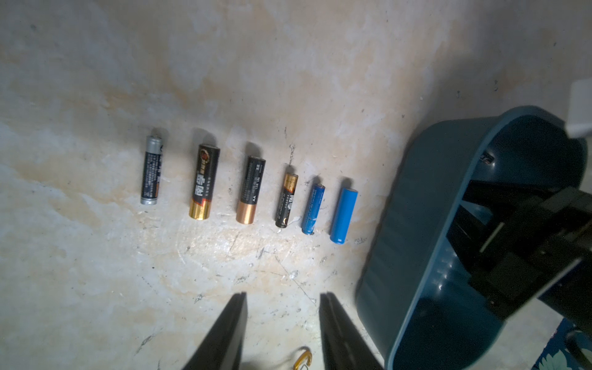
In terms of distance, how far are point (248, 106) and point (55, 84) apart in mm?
106

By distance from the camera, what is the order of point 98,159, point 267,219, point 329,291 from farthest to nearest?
point 329,291, point 267,219, point 98,159

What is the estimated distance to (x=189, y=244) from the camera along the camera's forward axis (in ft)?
0.53

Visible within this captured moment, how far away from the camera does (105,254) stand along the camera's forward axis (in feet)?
0.48

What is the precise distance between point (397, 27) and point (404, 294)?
0.657 feet

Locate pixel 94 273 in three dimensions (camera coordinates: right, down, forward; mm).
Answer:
(-139, 59, 147)

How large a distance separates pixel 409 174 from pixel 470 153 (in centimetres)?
5.1

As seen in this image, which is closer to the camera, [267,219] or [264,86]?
[264,86]

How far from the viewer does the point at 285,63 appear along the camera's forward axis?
14.8 centimetres

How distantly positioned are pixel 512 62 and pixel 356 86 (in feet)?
0.62

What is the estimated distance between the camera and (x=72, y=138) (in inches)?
4.86

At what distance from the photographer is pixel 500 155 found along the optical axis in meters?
0.23

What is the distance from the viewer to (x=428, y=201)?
16.3 cm

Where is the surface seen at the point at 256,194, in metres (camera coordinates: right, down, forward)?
(-0.024, 0.006, 0.155)

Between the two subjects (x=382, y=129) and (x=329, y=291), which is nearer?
(x=382, y=129)

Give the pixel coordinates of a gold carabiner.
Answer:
(302,360)

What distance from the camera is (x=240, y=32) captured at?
0.442ft

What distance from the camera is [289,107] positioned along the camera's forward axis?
15.7 centimetres
